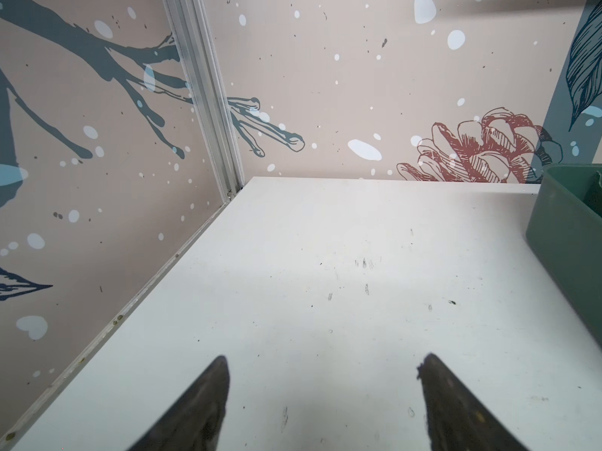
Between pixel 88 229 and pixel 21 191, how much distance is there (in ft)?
0.22

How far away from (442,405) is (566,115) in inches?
19.86

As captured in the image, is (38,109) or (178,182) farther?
(178,182)

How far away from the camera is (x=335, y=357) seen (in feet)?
0.70

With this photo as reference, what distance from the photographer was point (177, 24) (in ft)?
1.31

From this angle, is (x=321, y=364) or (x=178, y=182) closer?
(x=321, y=364)

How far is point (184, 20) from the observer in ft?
1.30

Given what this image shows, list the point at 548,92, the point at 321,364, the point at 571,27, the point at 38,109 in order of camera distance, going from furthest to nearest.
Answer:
1. the point at 548,92
2. the point at 571,27
3. the point at 38,109
4. the point at 321,364

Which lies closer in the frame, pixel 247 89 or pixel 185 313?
pixel 185 313

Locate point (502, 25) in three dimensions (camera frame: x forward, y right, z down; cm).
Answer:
(32.6, 28.2, -26.1)

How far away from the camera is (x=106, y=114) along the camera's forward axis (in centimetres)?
32.2

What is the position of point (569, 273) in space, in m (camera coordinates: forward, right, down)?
(0.217, 0.253, 0.042)

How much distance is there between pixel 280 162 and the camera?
514 mm

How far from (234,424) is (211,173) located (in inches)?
16.40

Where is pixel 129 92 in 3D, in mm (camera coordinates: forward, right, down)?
(346, -219, -160)

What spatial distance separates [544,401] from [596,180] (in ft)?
0.78

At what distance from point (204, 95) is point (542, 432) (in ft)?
1.81

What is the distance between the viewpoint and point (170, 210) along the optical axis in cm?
42.0

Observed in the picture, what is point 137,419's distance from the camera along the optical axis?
0.20 m

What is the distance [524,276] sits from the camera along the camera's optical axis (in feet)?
0.82

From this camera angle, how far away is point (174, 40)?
408mm

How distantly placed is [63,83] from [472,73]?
51.5 cm

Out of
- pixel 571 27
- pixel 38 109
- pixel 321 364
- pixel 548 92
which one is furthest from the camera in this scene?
pixel 548 92
